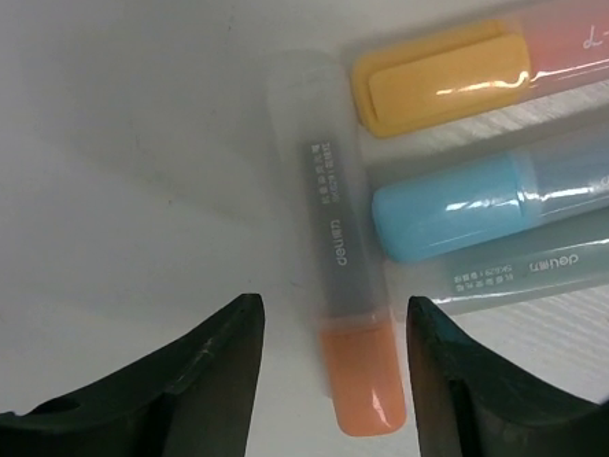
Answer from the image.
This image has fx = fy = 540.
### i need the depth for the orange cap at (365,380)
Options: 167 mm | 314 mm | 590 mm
167 mm

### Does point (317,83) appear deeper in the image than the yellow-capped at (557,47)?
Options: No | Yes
Yes

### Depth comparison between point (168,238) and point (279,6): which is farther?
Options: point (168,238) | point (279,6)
point (168,238)

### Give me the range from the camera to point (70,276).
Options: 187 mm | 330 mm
187 mm

